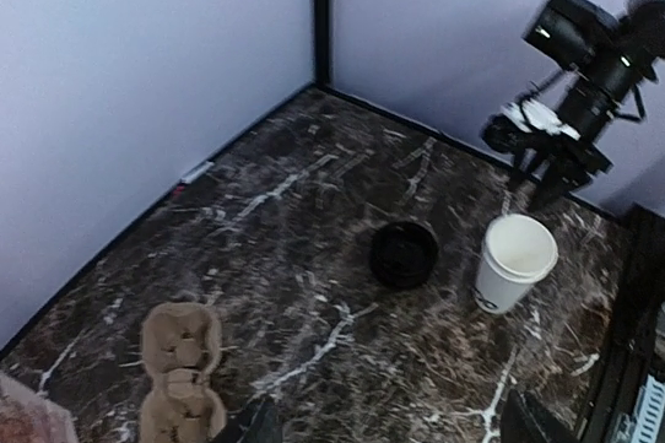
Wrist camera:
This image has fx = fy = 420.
| lateral correction for the cup at (519, 254) | right |
| TCP to the cup at (519, 254) along tool axis | 345 millimeters |
